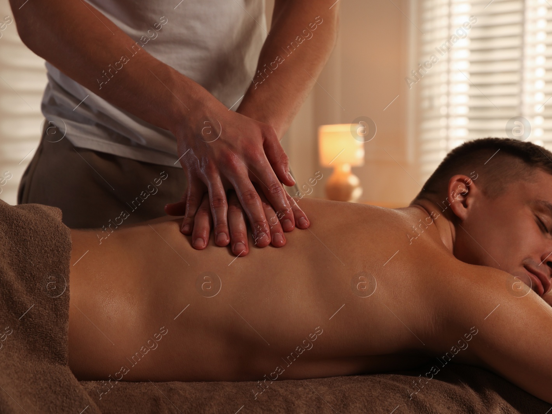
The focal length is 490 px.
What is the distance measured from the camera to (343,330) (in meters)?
0.87

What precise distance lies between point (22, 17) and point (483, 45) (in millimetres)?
2803

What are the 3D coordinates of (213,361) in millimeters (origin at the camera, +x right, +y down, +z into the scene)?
(-112, 277, 885)

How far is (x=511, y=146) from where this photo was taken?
1170 mm

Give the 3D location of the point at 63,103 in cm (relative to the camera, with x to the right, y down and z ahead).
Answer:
(-56, -27, 131)

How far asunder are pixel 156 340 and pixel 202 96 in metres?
0.48

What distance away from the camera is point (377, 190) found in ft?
11.9

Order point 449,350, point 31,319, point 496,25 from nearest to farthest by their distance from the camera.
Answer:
1. point 31,319
2. point 449,350
3. point 496,25

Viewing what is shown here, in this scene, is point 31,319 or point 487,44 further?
point 487,44

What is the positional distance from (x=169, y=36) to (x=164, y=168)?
34cm

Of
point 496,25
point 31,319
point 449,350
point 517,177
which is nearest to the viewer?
point 31,319

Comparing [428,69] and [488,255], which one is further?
[428,69]

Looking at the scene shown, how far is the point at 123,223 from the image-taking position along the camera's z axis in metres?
1.32

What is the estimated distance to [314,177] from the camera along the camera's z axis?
3868 millimetres

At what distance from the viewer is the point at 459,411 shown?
31.9 inches

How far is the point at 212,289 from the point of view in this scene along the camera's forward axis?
0.87 m

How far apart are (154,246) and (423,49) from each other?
3016mm

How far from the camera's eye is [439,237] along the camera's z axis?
3.42 feet

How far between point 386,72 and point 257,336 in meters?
3.04

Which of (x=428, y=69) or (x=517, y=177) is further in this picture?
(x=428, y=69)

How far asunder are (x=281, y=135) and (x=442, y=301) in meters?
0.54

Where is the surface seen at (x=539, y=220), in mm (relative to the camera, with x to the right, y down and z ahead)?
(561, 28, 1043)

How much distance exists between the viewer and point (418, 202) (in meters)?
1.21
